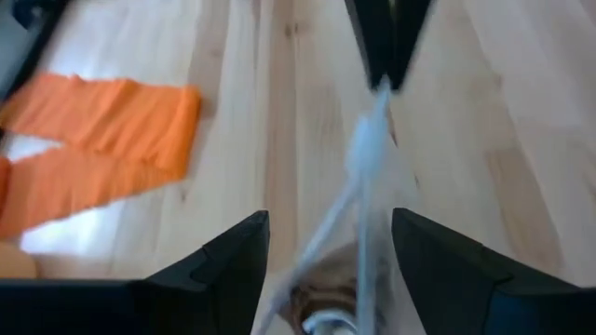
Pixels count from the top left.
**Work out how far the gripper fingertips are from the roll seen at [317, 307]. Round it. Tell me briefly.**
Roughly 13 cm.

**Work out how far the gripper fingertips are from the bag seen at [358, 177]. Round it. Tell me briefly.**
Roughly 14 cm.

